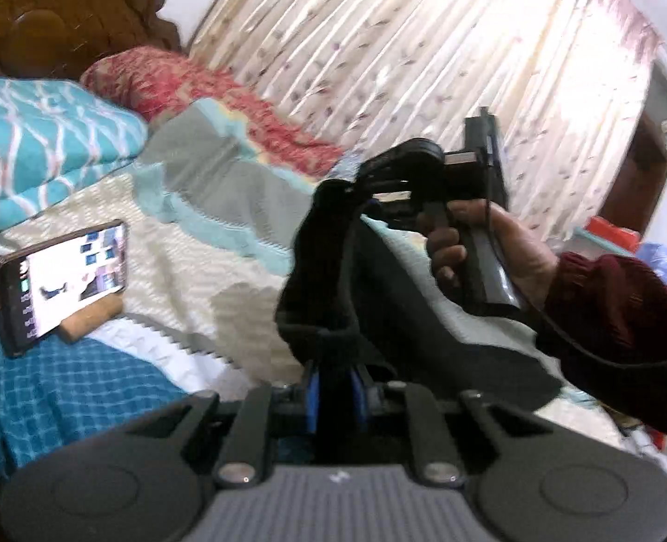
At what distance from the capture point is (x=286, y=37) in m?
1.184

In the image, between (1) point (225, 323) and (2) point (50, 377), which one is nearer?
(2) point (50, 377)

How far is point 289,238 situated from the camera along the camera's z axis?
654 millimetres

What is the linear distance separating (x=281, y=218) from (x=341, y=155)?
568mm

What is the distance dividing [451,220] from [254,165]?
562 millimetres

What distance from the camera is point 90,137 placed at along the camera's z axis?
1.295 feet

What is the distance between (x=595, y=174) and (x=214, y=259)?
1904 mm

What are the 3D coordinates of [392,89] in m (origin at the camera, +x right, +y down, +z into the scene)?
(0.237, -0.755, 1.277)

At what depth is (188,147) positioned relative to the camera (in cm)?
63.3

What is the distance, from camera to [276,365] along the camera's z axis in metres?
0.318

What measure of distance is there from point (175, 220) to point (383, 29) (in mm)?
1250

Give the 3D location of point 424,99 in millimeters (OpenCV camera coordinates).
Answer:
(375, -727, 1296)

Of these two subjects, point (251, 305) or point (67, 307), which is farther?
point (251, 305)

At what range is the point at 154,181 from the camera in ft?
1.734

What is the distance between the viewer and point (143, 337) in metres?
0.253

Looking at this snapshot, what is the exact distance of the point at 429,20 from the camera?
1.175m

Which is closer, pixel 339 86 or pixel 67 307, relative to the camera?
pixel 67 307

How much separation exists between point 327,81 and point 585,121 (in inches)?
51.94

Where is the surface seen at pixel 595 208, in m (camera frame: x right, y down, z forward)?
(1.429, -0.368, 1.480)

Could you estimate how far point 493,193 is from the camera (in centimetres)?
28.1

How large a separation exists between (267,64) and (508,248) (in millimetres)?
1319

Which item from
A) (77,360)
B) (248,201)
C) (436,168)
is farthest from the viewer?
(248,201)

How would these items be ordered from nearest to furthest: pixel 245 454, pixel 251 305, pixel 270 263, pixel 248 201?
1. pixel 245 454
2. pixel 251 305
3. pixel 270 263
4. pixel 248 201
